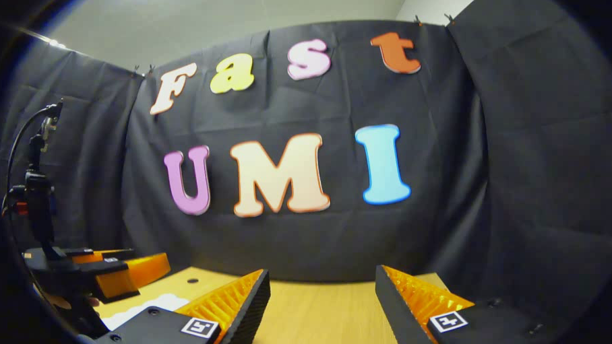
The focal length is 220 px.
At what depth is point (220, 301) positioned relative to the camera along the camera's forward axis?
0.318ft

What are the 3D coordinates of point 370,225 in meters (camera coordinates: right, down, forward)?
(0.217, 0.205, 0.686)

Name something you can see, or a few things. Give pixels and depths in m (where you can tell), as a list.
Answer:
- white suitcase (171, 301): 0.516 m
- cable (10, 163)

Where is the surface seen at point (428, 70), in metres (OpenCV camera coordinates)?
(0.500, -0.490, 0.697)

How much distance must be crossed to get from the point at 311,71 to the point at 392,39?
1.407 feet

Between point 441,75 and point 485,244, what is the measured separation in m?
0.820

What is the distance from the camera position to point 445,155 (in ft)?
2.135

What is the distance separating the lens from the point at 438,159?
2.148 ft

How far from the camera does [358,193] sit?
707mm

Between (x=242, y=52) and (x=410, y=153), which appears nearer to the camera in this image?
(x=410, y=153)

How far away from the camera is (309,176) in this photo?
0.747 metres

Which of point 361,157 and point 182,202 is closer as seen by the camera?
point 361,157

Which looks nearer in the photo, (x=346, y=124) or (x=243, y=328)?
(x=243, y=328)

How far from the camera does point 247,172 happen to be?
78.1 centimetres

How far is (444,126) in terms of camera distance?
66.1 cm

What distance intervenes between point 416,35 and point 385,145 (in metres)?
0.687

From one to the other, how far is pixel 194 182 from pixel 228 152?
0.678 ft

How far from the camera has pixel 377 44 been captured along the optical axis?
755 millimetres
